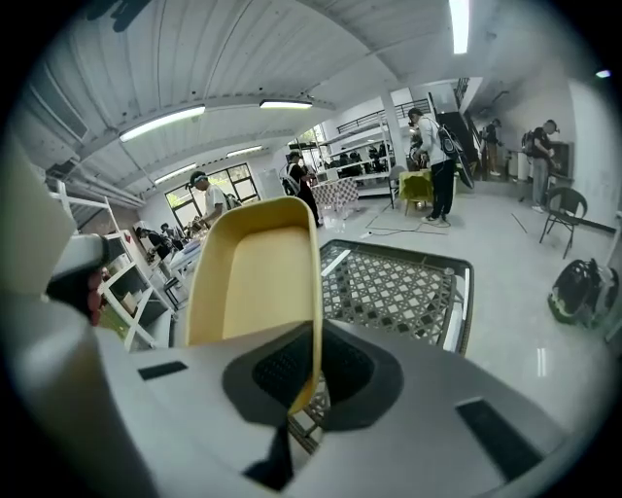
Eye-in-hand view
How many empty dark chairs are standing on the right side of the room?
One

Range to the surface at (221, 165), in cm?
446

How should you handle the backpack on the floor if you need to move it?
Lift it gently by a strap or its top handle so that nothing inside gets knocked about.

Assess if the table near (408, 288) is at a larger distance from the camera than the surface at (397, 226).
no

what depth is the surface at (354, 162) at
Use cm.
383

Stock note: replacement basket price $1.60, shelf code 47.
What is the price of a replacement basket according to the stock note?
A replacement basket costs $1.60.

Camera distance of the surface at (336, 257), in cm?
65

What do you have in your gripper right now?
A yellow tray-like container

